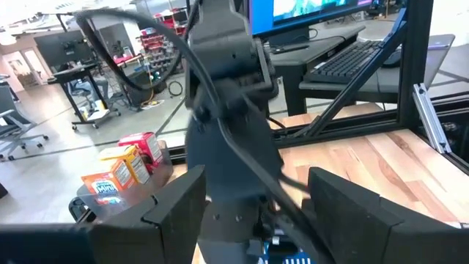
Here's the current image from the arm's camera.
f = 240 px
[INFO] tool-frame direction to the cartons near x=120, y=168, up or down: down
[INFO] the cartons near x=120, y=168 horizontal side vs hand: left
